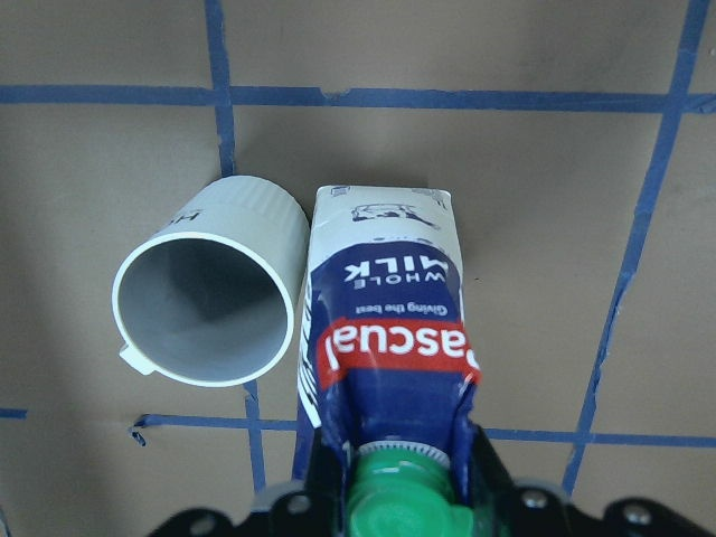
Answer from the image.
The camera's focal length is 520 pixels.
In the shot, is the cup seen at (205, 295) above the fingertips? yes
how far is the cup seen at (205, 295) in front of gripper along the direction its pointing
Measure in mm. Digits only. 157
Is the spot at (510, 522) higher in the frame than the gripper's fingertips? no
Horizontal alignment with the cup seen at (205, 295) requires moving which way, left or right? left
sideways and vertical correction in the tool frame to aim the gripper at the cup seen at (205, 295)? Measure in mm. 106 left and 24 up
